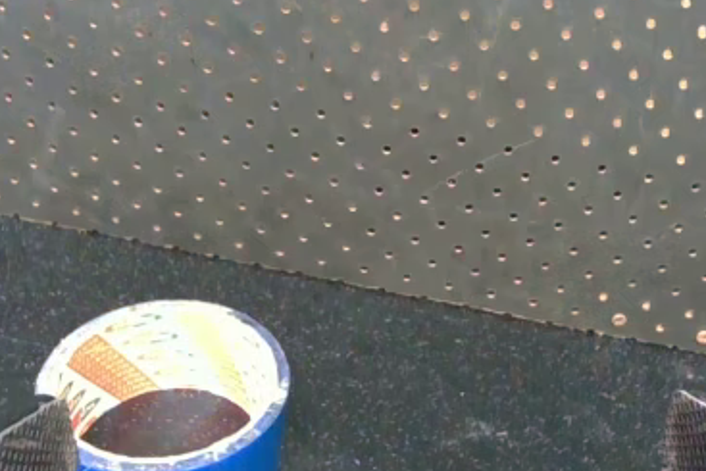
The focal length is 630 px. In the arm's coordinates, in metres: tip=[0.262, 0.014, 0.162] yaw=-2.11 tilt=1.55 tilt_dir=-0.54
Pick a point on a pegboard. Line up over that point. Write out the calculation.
Pegboard: pixel (589, 102)
Going straight down, the gripper lands: below the picture
Offset right in the picture ≈ 0.113 m
Offset up in the picture ≈ 0.240 m
Picture right, in the arm's axes = (cos(yaw), sin(yaw)) = (cos(-2.11), sin(-2.11)) = (-0.513, -0.858)
Picture up, in the arm's axes = (-sin(yaw), cos(yaw)) = (0.858, -0.513)
Move = offset right × picture right + offset up × picture up = 0.113 × (-0.513, -0.858) + 0.240 × (0.858, -0.513) = (0.148, -0.220) m
Target = tip + move = (0.262, 0.014) + (0.148, -0.220) = (0.410, -0.206) m
Length of the move = √(0.148² + (-0.220)²) = 0.265 m
Already lined up (within 0.02 m)? 0.265 ≥ 0.02, so no
